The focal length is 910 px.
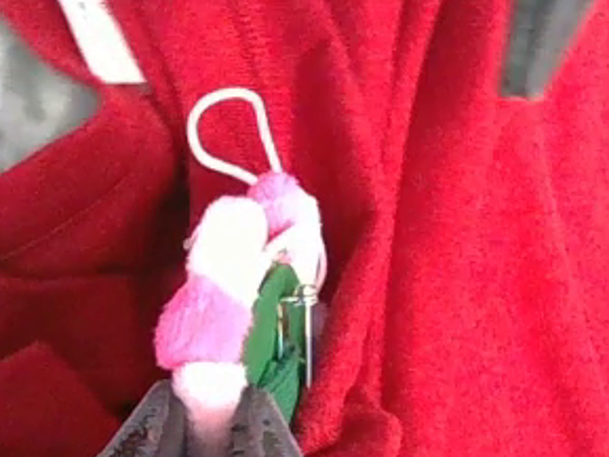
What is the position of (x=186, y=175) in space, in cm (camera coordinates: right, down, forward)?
(-2.5, -1.1, 19.3)

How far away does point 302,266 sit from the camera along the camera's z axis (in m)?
0.156

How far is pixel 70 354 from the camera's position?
178 mm

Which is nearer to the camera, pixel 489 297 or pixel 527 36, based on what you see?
pixel 527 36

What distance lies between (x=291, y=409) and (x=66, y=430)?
0.042 meters

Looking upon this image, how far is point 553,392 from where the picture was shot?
9.94 inches

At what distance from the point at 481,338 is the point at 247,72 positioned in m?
0.098

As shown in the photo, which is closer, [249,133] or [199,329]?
[199,329]

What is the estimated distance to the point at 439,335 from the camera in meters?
0.208

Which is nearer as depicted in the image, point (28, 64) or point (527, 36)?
point (527, 36)

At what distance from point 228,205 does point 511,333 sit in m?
0.128

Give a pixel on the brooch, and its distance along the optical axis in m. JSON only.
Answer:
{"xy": [239, 285], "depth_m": 0.140}

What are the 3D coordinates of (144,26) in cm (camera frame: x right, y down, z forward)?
(-3.3, -4.1, 19.0)

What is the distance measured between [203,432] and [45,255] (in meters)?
0.073

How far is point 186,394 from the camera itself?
0.130 metres

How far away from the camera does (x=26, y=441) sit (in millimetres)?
159

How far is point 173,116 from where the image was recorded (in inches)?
7.48

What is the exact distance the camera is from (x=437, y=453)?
207 mm
